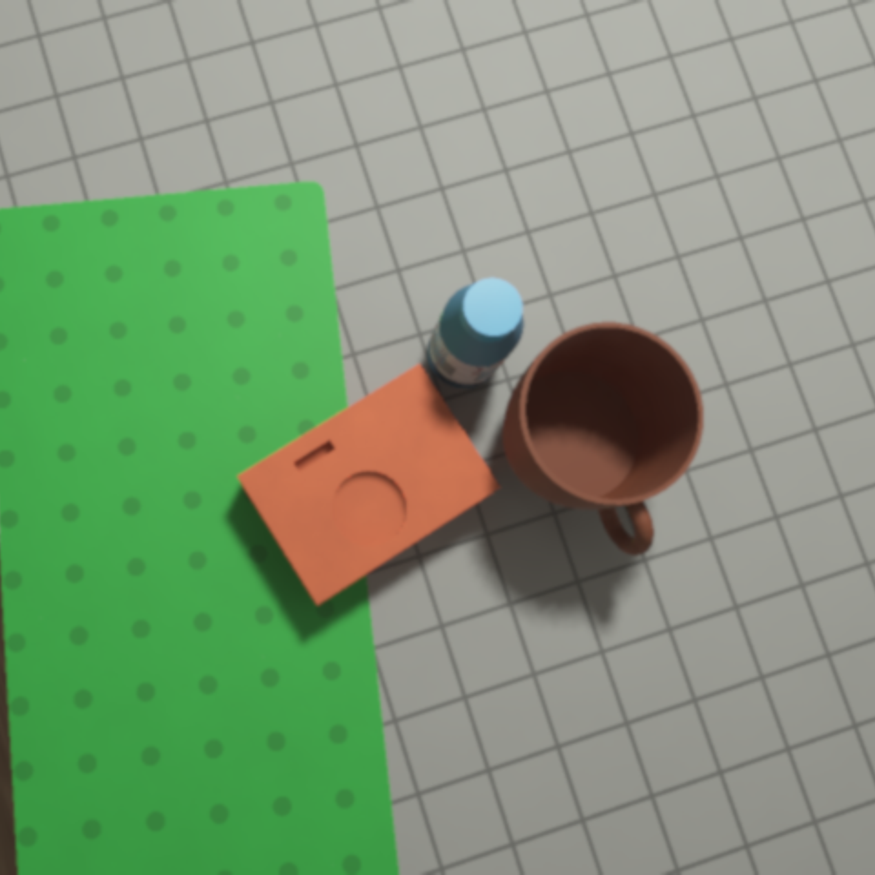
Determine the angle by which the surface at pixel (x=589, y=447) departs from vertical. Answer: approx. 90 deg
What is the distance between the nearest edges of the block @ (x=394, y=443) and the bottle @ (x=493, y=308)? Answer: approx. 1.1 centimetres
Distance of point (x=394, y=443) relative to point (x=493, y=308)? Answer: approx. 9.9 centimetres
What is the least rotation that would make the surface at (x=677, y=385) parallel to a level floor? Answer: approx. 89 deg
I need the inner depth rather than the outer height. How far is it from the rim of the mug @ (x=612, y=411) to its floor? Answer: approx. 7.9 centimetres
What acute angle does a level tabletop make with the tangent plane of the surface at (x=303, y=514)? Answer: approx. 0 deg
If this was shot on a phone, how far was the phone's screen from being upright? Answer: approx. 79 deg
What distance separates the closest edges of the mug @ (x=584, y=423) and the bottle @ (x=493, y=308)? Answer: approx. 1.1 centimetres
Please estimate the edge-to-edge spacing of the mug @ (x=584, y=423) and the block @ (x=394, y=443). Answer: approx. 1.3 centimetres
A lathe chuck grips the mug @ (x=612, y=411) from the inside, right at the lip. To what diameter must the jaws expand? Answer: approx. 9.0 centimetres
